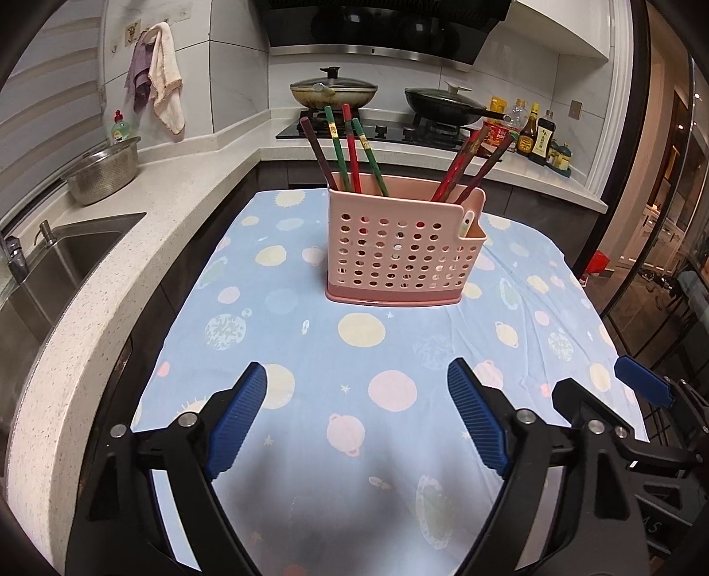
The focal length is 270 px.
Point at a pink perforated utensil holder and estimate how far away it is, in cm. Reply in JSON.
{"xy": [397, 251], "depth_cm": 28.7}
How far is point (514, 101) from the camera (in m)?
0.958
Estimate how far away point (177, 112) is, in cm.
53.8
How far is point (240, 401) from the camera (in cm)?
8.4
